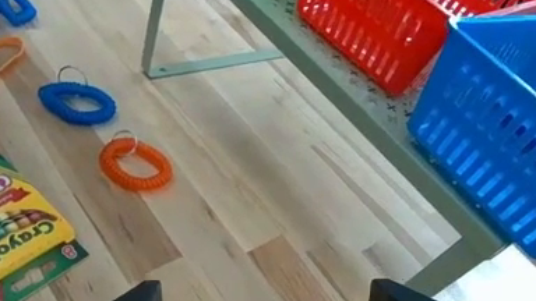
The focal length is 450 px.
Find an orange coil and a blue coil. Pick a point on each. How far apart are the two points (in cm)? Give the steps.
Orange coil: pixel (137, 163), depth ≈ 36.2 cm
Blue coil: pixel (78, 103), depth ≈ 38.3 cm
Difference across the image ≈ 7.7 cm
Depth difference = 38.3 − 36.2 = 2.1 cm
Total distance = √(difference across the image² + depth difference²) = √(7.7² + 2.1²) = 8.0 cm
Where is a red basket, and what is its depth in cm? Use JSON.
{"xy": [406, 9], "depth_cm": 23.0}
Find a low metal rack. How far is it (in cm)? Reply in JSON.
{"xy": [363, 107], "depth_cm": 25.1}
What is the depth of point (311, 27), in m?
0.290
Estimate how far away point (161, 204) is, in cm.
34.7
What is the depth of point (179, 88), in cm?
43.7
